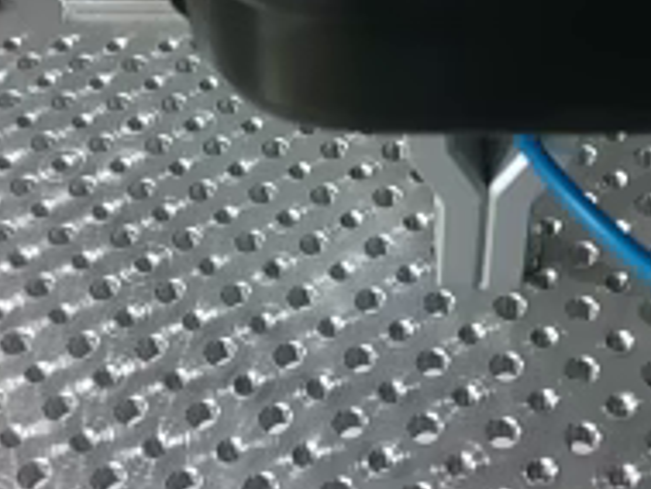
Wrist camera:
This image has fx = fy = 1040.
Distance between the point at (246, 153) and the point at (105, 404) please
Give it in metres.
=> 0.097 m
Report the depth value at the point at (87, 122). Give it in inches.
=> 14.5 in
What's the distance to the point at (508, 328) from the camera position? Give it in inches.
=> 11.3 in
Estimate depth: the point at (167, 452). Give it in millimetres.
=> 280 mm
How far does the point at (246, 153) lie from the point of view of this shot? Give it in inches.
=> 13.6 in
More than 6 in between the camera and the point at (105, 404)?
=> yes
